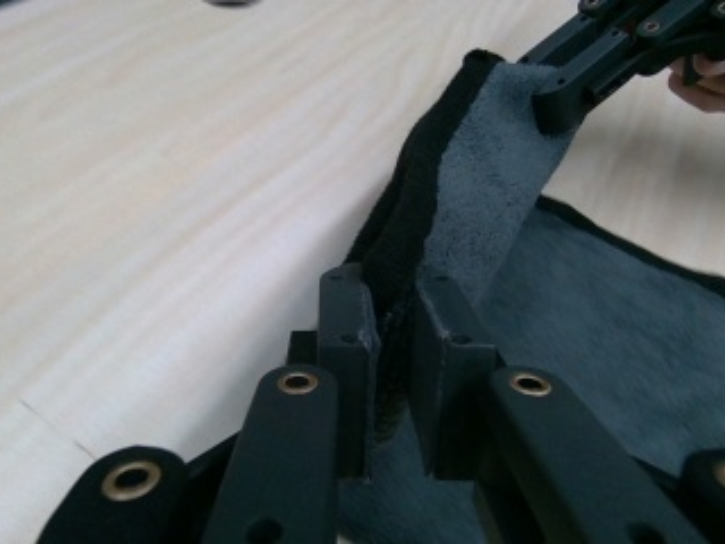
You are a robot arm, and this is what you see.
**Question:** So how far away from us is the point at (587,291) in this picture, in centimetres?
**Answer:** 23.7cm

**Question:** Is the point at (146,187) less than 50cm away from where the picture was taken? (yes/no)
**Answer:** Yes

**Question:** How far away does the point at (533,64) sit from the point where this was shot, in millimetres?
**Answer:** 191mm

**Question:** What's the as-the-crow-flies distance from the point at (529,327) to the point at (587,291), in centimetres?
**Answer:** 4.1cm

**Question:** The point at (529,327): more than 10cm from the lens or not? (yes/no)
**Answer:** Yes

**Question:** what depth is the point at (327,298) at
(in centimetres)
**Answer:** 9.5cm

